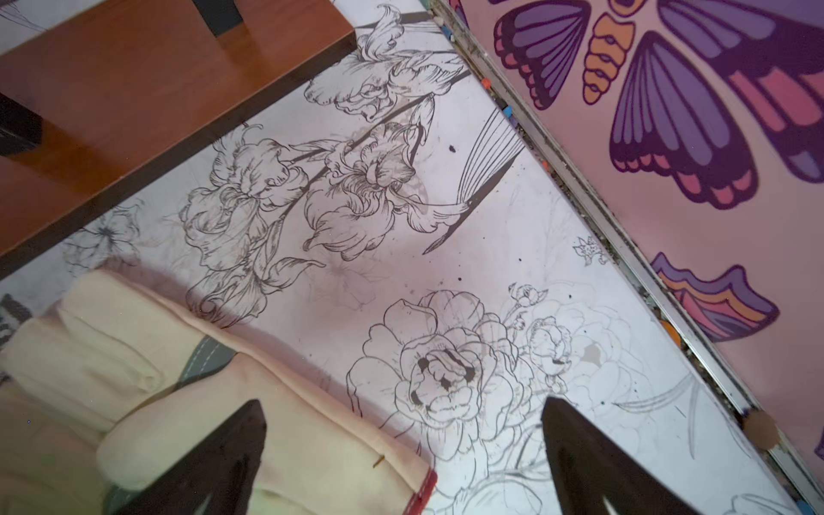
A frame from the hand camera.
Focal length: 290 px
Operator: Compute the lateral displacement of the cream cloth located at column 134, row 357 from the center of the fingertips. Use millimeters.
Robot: 156 to the left
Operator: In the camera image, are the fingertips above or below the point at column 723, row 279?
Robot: below
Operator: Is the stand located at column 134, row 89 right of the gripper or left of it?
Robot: left
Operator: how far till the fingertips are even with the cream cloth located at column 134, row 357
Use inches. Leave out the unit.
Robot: 2.3
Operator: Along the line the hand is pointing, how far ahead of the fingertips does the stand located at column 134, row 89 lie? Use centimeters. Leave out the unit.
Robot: 17.9
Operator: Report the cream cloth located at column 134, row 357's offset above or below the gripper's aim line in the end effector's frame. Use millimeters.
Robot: 37 down
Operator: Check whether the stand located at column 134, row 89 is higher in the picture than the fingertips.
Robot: yes
